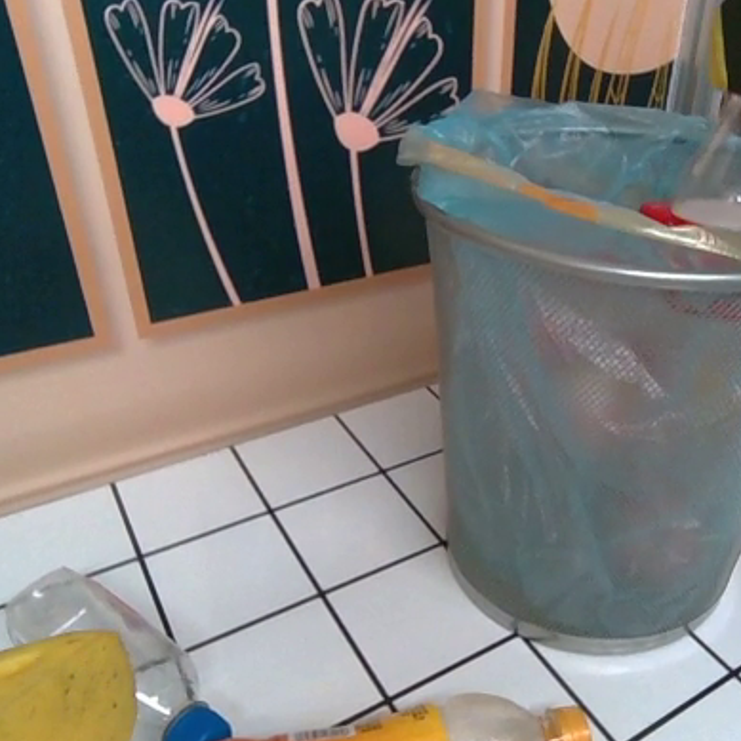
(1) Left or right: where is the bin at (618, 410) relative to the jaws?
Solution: right
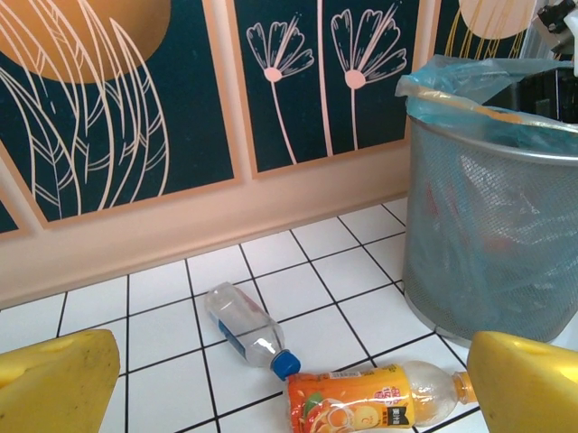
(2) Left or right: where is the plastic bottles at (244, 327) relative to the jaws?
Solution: left
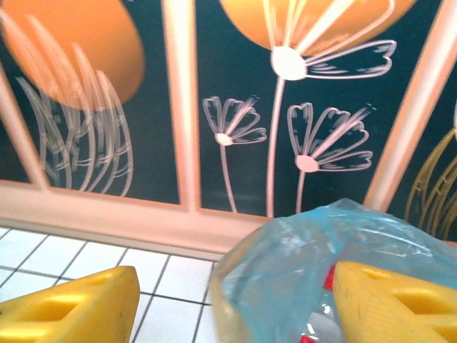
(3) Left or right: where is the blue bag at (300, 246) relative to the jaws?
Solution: right
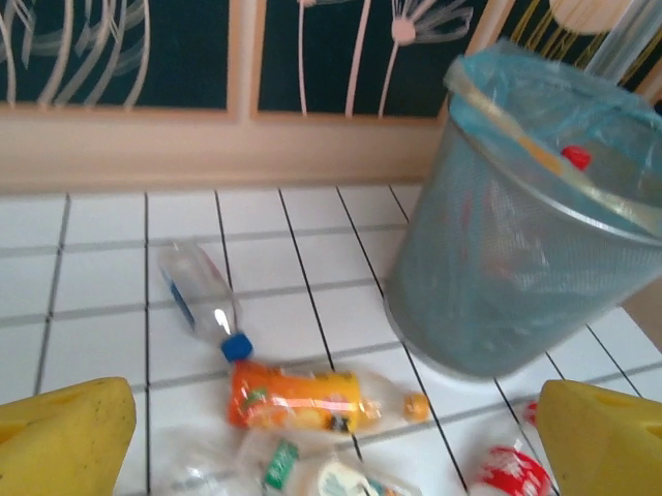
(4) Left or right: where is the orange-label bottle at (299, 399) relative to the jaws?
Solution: left
